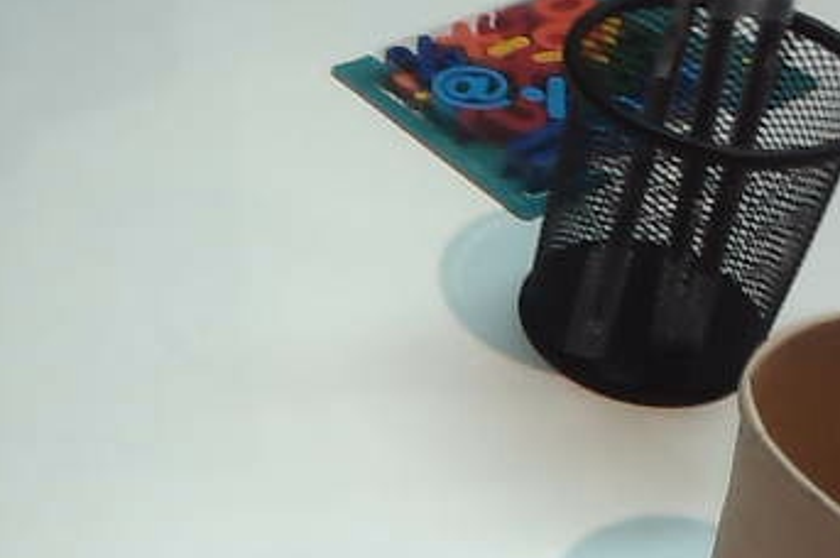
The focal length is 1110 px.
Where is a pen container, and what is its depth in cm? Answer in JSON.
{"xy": [699, 170], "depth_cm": 29.5}
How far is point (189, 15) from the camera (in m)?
0.522
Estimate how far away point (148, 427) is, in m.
0.342
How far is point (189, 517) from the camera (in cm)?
31.9
